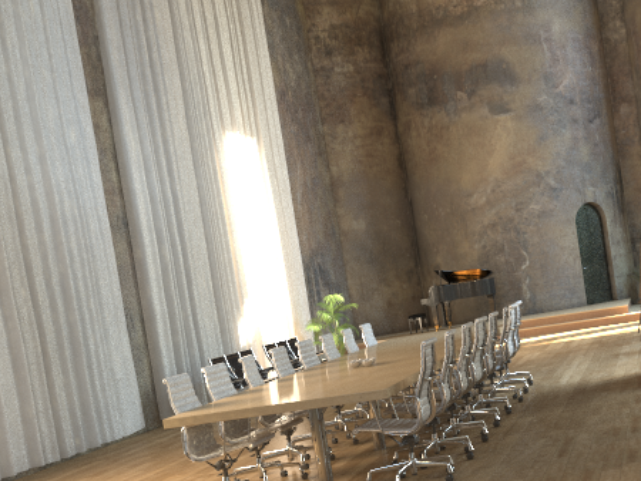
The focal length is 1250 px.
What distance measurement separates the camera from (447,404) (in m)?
10.1

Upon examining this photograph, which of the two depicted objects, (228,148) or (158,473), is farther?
(228,148)

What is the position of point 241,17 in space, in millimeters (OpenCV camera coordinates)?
(-1392, -4011, 23622)

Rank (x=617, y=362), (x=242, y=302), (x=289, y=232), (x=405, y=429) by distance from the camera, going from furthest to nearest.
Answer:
(x=289, y=232) → (x=242, y=302) → (x=617, y=362) → (x=405, y=429)

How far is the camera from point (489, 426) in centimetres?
1152

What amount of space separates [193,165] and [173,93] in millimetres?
1136

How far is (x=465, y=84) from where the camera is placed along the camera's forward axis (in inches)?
1101

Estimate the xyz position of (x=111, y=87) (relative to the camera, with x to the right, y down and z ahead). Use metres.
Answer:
(-2.79, -2.04, 17.67)

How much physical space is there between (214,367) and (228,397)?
0.37 meters

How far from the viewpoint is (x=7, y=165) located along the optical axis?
568 inches

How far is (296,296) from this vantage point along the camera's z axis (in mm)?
24128

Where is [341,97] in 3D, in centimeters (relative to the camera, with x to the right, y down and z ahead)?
(51, -323, 2916)

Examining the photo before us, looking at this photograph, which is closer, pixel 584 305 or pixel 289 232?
pixel 289 232

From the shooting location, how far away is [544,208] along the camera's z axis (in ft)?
90.4

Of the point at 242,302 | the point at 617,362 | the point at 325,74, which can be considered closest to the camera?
the point at 617,362

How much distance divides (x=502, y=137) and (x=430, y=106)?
6.13 feet

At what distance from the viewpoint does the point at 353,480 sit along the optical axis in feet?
31.3

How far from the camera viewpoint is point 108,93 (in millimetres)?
17684

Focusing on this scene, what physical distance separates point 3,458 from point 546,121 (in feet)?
57.2

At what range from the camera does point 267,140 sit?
78.9ft

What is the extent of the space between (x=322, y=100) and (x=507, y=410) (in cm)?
1759

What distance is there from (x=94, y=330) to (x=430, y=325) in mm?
15074

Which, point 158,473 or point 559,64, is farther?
point 559,64
